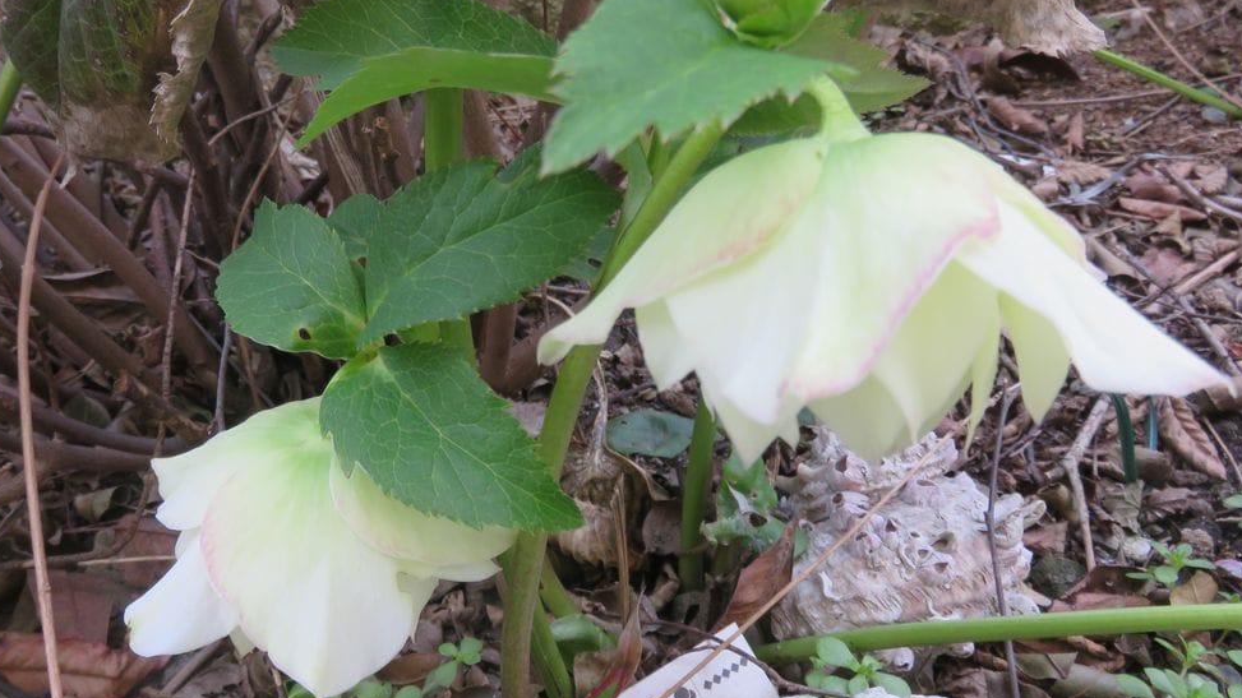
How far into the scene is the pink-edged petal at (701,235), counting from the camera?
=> 11.8 cm
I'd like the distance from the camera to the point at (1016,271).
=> 11.2 cm
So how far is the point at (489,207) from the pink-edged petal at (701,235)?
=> 4.7 cm
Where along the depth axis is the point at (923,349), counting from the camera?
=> 12.0 cm
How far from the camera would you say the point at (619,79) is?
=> 10.5 cm
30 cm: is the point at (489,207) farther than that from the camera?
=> No
